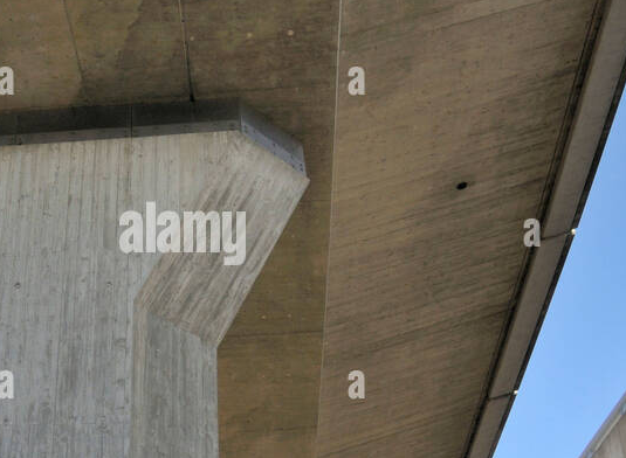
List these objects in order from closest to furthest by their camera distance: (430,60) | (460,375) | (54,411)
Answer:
(54,411), (430,60), (460,375)

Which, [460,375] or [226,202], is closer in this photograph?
[226,202]

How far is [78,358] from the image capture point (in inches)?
312

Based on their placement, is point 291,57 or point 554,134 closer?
point 291,57

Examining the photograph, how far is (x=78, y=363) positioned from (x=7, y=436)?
669 mm

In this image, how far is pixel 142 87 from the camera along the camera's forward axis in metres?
8.93

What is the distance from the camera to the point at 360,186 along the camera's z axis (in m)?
10.4

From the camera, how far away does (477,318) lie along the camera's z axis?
13106 mm

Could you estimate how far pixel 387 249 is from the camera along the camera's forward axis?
37.3 ft

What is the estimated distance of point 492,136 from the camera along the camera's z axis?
10.6 metres

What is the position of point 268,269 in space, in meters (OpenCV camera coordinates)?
(-0.40, 0.36, 10.86)

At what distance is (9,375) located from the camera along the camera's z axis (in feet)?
25.9

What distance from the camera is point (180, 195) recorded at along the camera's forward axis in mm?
8604

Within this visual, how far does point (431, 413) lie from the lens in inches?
582

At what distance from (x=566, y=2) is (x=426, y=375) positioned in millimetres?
5418

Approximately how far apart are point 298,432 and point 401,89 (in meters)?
5.20

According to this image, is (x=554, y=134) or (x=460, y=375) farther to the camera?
(x=460, y=375)

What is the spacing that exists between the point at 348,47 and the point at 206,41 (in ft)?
3.90

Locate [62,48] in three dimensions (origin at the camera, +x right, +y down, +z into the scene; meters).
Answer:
(-1.78, -1.29, 8.58)

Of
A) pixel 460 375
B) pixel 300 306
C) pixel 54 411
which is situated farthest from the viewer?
pixel 460 375

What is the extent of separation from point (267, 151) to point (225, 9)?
3.64ft

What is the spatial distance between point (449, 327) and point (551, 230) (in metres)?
1.73

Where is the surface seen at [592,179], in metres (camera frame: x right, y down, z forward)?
(2.52, -0.44, 11.42)
